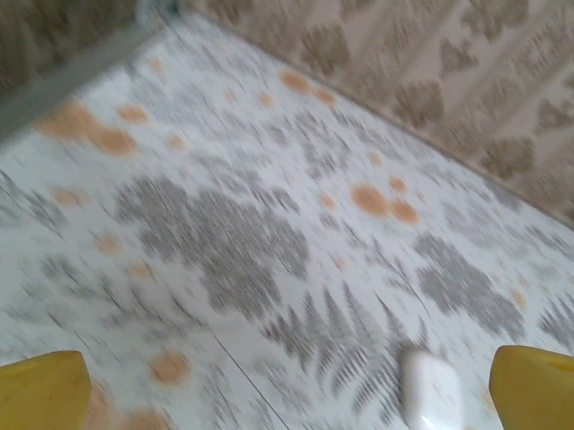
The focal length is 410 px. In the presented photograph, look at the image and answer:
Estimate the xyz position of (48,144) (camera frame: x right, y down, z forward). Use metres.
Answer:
(-0.180, -0.053, 0.301)

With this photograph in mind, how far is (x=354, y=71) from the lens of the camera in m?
0.533

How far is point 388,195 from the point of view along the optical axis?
1.400 ft

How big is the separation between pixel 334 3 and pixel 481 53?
184 millimetres

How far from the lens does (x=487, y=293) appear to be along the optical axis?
39.5 cm

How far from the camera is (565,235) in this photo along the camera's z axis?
0.526 meters

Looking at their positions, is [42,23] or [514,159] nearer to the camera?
[42,23]

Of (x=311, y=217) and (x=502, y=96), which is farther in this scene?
(x=502, y=96)

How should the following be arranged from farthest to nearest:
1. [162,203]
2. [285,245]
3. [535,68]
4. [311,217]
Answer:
1. [535,68]
2. [311,217]
3. [285,245]
4. [162,203]

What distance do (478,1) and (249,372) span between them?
17.65 inches

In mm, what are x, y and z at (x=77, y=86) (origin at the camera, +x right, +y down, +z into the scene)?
(-182, -112, 348)

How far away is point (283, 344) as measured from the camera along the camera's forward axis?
278mm

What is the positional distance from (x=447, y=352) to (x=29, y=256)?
0.316 meters

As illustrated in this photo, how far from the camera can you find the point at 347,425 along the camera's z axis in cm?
26.2

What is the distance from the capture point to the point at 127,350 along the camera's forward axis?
237 mm

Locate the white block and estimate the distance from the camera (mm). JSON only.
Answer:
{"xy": [431, 393], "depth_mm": 276}

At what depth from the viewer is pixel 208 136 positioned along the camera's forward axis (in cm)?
37.4

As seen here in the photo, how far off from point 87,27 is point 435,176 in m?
0.427
